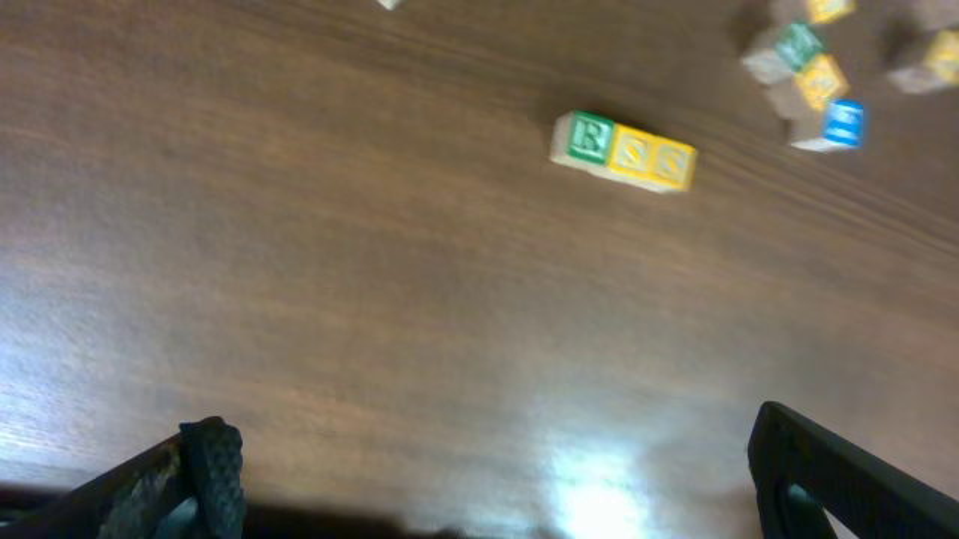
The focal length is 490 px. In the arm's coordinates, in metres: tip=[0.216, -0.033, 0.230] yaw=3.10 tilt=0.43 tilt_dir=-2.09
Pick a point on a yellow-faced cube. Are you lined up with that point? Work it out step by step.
Yellow-faced cube: pixel (820, 81)
Where the gripper would land: (404, 291)
Gap right in the image ≈ 0.298 m
Gap up in the image ≈ 0.154 m
Image right, in the arm's axes = (cos(yaw), sin(yaw)) = (cos(3.10), sin(3.10)) = (-0.999, 0.042)
Image up, in the arm's axes = (-sin(yaw), cos(yaw)) = (-0.042, -0.999)
Move = gap right × image right + gap up × image up = 0.298 × (-0.999, 0.042) + 0.154 × (-0.042, -0.999) = (-0.304, -0.141) m
Goal = tip + move = (0.216, -0.033) + (-0.304, -0.141) = (-0.088, -0.174) m
Length of the move = √((-0.304)² + (-0.141)²) = 0.335 m
Lined up (within 0.02 m)? 0.335 ≥ 0.02, so no
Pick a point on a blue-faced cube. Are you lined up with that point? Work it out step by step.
Blue-faced cube: pixel (830, 132)
Where the gripper would land: (404, 291)
Gap right in the image ≈ 0.311 m
Gap up in the image ≈ 0.118 m
Image right, in the arm's axes = (cos(yaw), sin(yaw)) = (cos(3.10), sin(3.10)) = (-0.999, 0.042)
Image up, in the arm's axes = (-sin(yaw), cos(yaw)) = (-0.042, -0.999)
Move = gap right × image right + gap up × image up = 0.311 × (-0.999, 0.042) + 0.118 × (-0.042, -0.999) = (-0.316, -0.105) m
Goal = tip + move = (0.216, -0.033) + (-0.316, -0.105) = (-0.100, -0.138) m
Length of the move = √((-0.316)² + (-0.105)²) = 0.333 m
Lined up (within 0.02 m)? 0.333 ≥ 0.02, so no
